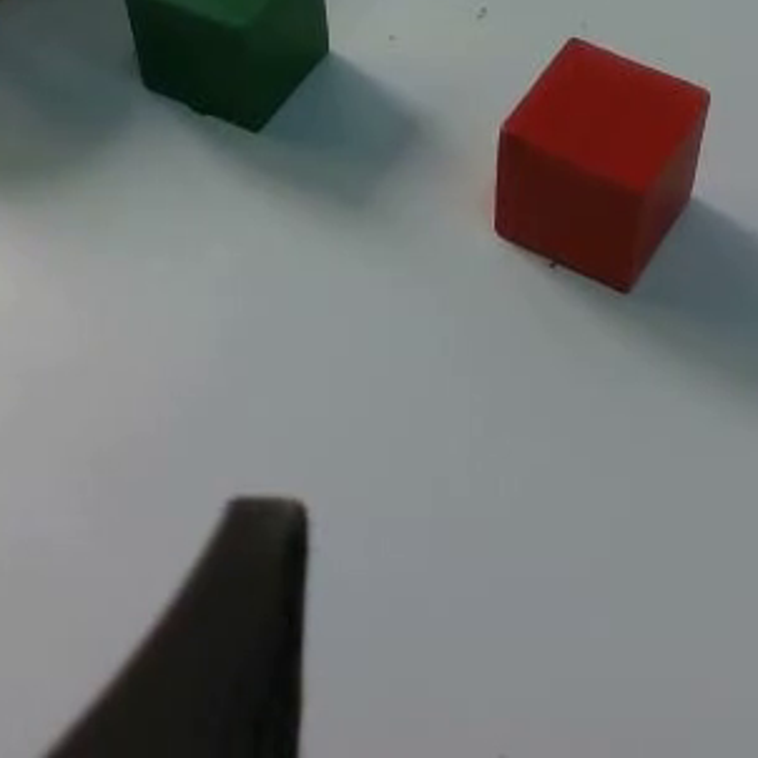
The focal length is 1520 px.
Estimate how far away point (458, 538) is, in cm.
42.9
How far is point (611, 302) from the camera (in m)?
0.481
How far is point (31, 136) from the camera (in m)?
0.537
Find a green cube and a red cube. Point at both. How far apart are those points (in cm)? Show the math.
Green cube: at (227, 3), depth ~ 50.5 cm
Red cube: at (601, 144), depth ~ 45.7 cm
Difference across the image ~ 12.6 cm
Depth difference = 50.5 - 45.7 = 4.8 cm
Total distance = sqrt(difference across the image**2 + depth difference**2) = sqrt(12.6**2 + 4.8**2) = 13.5 cm
